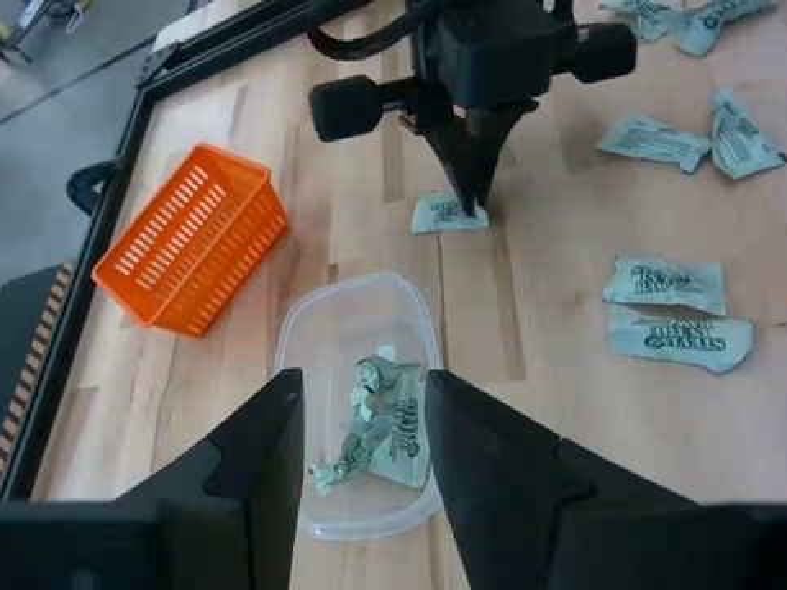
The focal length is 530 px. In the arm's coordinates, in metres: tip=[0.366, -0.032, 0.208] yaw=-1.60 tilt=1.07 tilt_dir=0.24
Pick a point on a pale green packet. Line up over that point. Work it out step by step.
Pale green packet: at (704, 343)
Going straight down, the gripper lands at: (519, 571)
Offset right in the picture ~ 0.109 m
Offset up in the picture ~ 0.086 m
Picture right, in the arm's axes = (cos(yaw), sin(yaw)) = (cos(-1.60), sin(-1.60)) = (-0.029, -1.000)
Picture up, in the arm's axes = (-sin(yaw), cos(yaw)) = (1.000, -0.029)
Move = offset right * picture right + offset up * picture up = 0.109 * (-0.029, -1.000) + 0.086 * (1.000, -0.029) = (0.083, -0.111) m
New position = tip + move = (0.366, -0.032) + (0.083, -0.111) = (0.449, -0.143) m
Length of the move = sqrt(0.083**2 + (-0.111)**2) = 0.139 m
Already lined up (within 0.02 m)? 0.139 >= 0.02, so no
